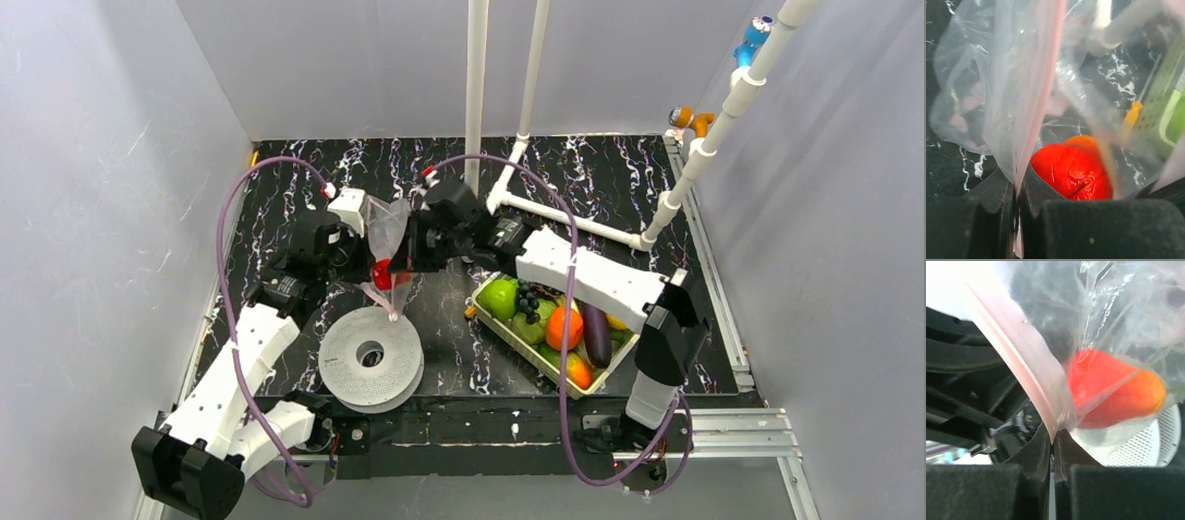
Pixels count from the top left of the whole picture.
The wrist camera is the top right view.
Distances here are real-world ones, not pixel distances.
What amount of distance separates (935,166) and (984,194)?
0.255 meters

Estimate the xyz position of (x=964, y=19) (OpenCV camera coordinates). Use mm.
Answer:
(-128, -157, 315)

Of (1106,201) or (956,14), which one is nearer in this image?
(1106,201)

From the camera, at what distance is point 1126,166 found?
1.224 feet

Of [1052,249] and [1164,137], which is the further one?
[1164,137]

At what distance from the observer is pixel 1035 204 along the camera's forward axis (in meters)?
0.073

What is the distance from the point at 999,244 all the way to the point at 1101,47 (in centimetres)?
33.3

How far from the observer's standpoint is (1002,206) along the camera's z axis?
0.072 m

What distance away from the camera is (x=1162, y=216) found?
3.5 cm

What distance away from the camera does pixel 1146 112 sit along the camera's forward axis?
1.147ft

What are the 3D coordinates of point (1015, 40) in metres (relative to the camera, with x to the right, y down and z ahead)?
(-0.055, -0.122, 0.317)

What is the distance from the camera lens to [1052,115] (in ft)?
1.124

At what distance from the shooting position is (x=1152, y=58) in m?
0.396

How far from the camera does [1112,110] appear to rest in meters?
0.372

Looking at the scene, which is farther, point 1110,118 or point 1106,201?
point 1110,118

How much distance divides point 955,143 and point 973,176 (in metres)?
0.051

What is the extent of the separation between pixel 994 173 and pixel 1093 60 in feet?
0.998
